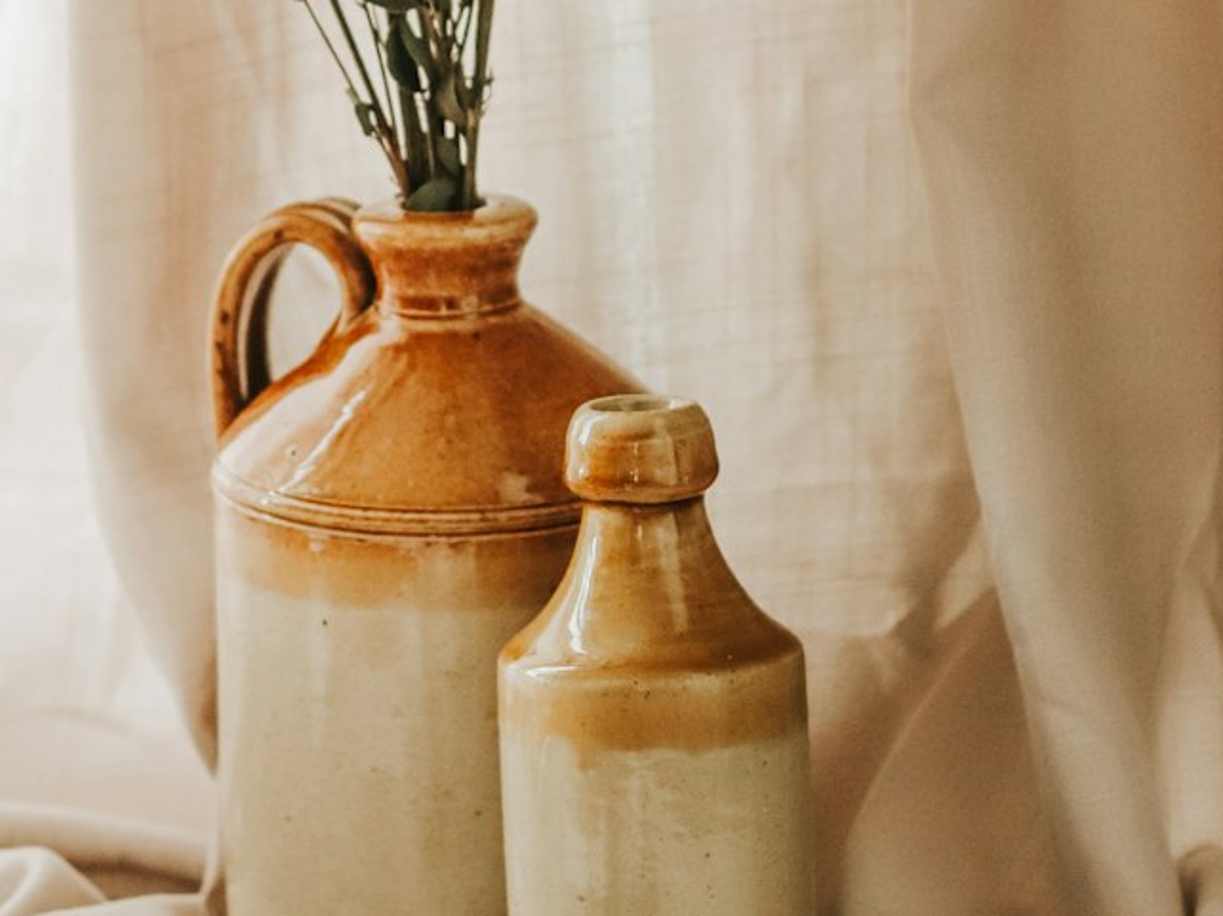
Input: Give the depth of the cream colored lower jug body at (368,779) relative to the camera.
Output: approx. 45.0 in
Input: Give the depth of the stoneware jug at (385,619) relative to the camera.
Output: approx. 44.8 in
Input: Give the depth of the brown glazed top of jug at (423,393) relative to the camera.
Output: approx. 45.3 in
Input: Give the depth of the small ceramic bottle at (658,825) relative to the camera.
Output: approx. 42.7 in
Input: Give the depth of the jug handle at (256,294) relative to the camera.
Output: approx. 48.5 in
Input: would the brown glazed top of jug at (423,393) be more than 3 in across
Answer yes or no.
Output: yes
